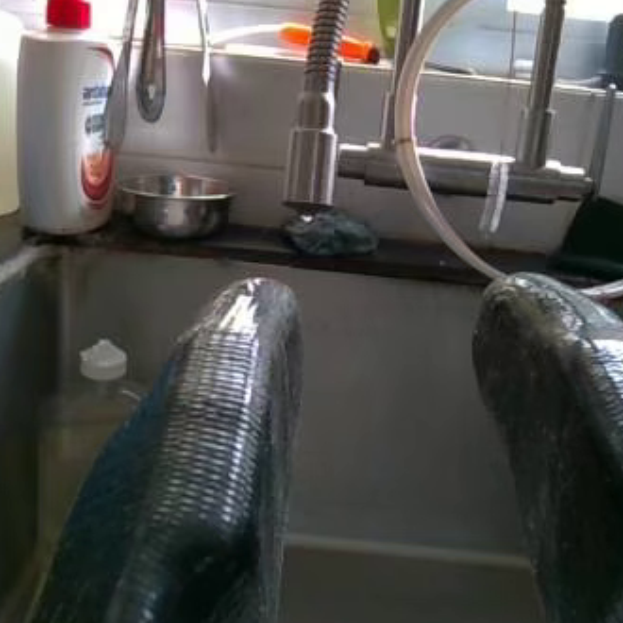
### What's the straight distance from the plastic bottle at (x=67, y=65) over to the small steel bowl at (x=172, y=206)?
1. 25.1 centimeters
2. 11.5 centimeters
2

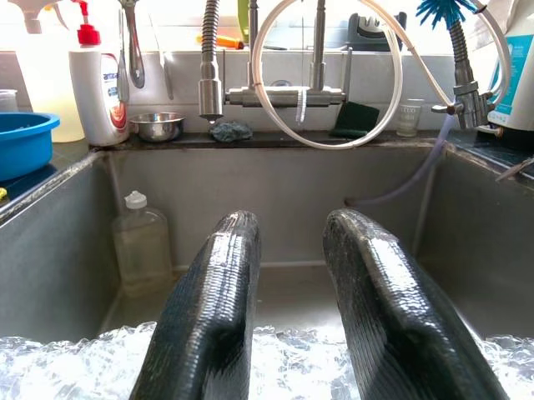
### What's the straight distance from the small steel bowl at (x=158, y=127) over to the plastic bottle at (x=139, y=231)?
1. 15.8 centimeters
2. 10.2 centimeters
1

